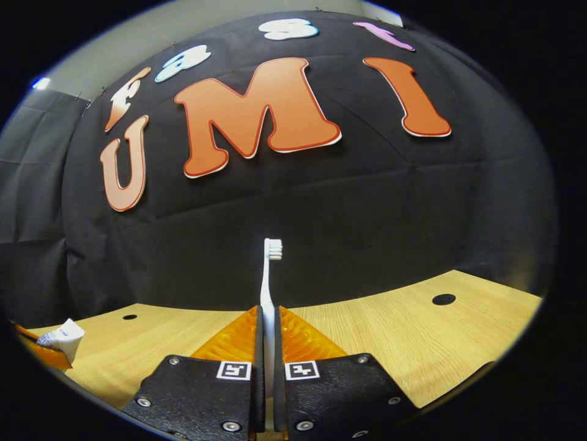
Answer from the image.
Operator: Say the depth of the spot at (381, 340).
(1) 13.1 centimeters
(2) 4.6 centimeters
(3) 22.1 centimeters
(4) 7.8 centimeters
Robot: 3
Operator: I'd like the distance from the camera to the spot at (373, 354).
(1) 10.8 centimeters
(2) 34.1 centimeters
(3) 19.2 centimeters
Robot: 3
Operator: What is the true 3D distance from the spot at (173, 234) to the spot at (416, 128)?
(1) 63.2 centimeters
(2) 24.9 centimeters
(3) 15.7 centimeters
(4) 39.7 centimeters
Robot: 1
Operator: Find the difference in distance from the camera, the spot at (298, 204) versus the spot at (243, 328).
(1) 16.6 centimeters
(2) 27.6 centimeters
Robot: 2
Operator: What distance is the spot at (173, 234) from the camera at?
(1) 41.0 centimeters
(2) 75.4 centimeters
Robot: 1
